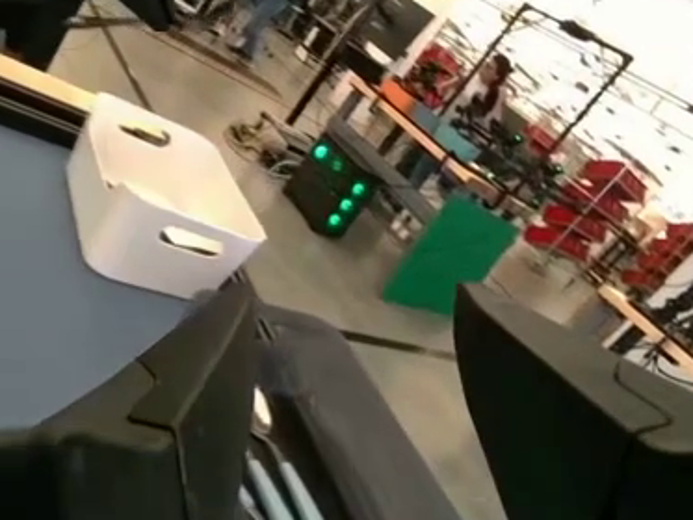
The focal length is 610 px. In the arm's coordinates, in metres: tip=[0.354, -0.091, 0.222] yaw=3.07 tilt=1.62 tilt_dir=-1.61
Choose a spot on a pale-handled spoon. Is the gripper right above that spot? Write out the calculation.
Pale-handled spoon: pixel (296, 485)
Going straight down, the gripper lands: below the picture
Offset right in the picture: about 0.132 m
Offset up in the picture: about 0.233 m
Picture right, in the arm's axes = (cos(yaw), sin(yaw)) = (cos(3.07), sin(3.07)) = (-0.997, 0.072)
Picture up, in the arm's axes = (-sin(yaw), cos(yaw)) = (-0.072, -0.997)
Move = offset right * picture right + offset up * picture up = 0.132 * (-0.997, 0.072) + 0.233 * (-0.072, -0.997) = (-0.148, -0.223) m
Target = tip + move = (0.354, -0.091) + (-0.148, -0.223) = (0.206, -0.314) m
Length of the move = sqrt((-0.148)^2 + (-0.223)^2) = 0.268 m
Lined up (within 0.02 m)? 0.268 >= 0.02, so no
